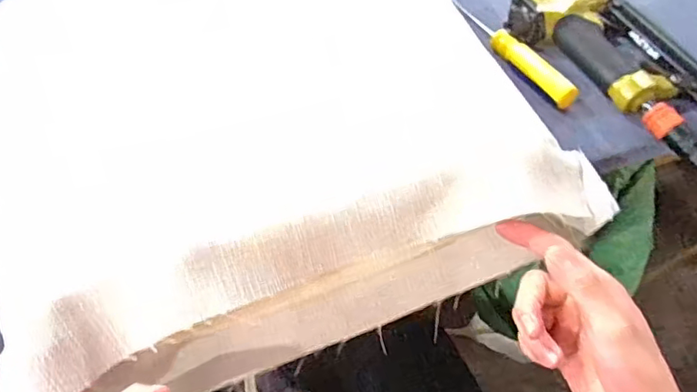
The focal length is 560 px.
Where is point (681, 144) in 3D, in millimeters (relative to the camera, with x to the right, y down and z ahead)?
(302, -47, 499)

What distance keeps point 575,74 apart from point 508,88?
11.5 cm

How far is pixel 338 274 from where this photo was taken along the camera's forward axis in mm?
428

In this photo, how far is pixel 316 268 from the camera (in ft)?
1.366

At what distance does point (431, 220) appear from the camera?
42.9cm

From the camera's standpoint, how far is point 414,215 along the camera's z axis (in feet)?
1.391

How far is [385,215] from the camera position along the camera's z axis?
41.9cm

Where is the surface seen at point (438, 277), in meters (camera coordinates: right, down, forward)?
(0.074, 0.066, 0.455)

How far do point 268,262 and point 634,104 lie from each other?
38.3 cm

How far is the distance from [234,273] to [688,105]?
0.462m

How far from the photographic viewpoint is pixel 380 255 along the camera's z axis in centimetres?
43.1

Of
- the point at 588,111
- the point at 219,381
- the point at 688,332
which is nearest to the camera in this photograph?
the point at 219,381

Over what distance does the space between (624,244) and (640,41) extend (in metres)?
0.253

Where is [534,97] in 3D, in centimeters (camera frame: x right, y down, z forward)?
(19.0, -10.0, 56.5)

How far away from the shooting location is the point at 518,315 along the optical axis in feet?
1.319

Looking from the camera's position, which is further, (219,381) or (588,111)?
(588,111)

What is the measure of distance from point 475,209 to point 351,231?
0.098 metres

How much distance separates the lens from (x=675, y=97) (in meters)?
0.544

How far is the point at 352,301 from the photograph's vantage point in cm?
44.9

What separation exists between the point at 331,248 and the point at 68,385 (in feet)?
0.629

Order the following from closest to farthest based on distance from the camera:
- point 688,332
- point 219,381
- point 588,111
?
point 219,381 → point 588,111 → point 688,332
